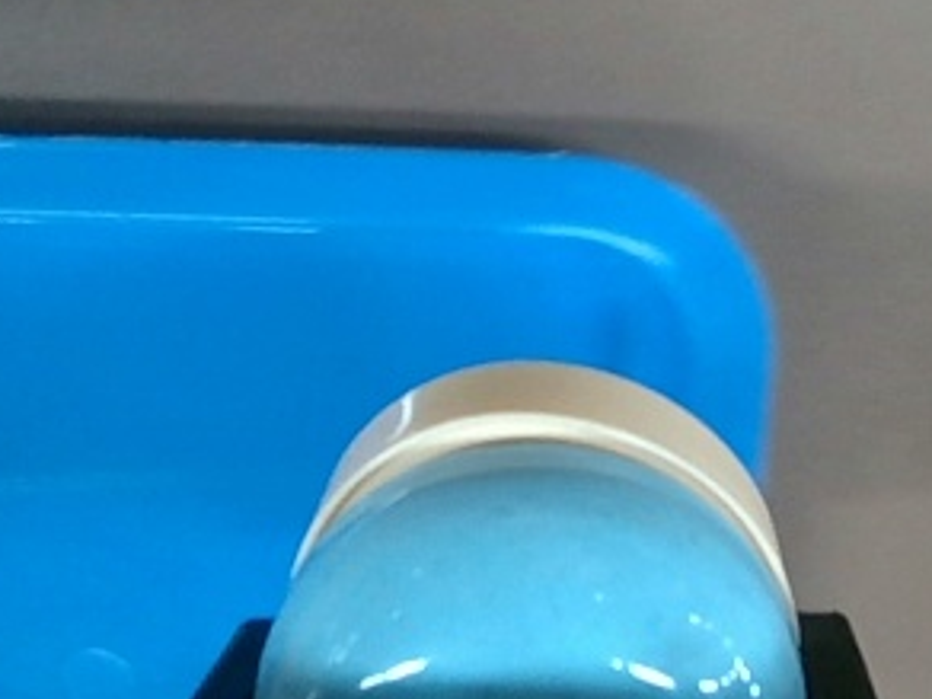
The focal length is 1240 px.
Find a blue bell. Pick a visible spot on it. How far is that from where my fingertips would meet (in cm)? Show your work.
Where the fingertips would meet: pixel (542, 668), depth ≈ 16.4 cm
Blue bell: pixel (521, 633), depth ≈ 11.7 cm
Ahead = object depth − fingertip depth = 11.7 − 16.4 = -4.7 cm
Right of the fingertips ≈ 0.1 cm
Down from the fingertips ≈ -2.0 cm
Distance = √(ahead² + right² + down²) = √((-4.7)² + 0.1² + (-2.0)²) = 5.1 cm
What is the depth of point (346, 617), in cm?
12.2
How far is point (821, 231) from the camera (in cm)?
24.3
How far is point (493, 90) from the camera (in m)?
0.232
